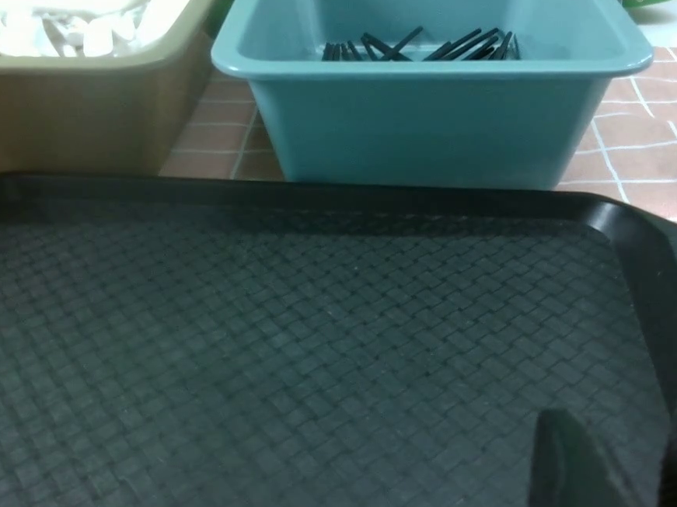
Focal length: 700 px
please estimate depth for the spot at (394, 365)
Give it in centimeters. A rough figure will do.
32
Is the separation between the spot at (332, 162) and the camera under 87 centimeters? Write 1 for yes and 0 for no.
1
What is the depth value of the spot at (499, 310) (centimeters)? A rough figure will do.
35
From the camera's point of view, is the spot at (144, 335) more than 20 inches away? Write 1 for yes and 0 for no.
0
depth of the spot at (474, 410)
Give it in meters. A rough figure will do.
0.30
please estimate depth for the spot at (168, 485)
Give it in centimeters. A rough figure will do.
28
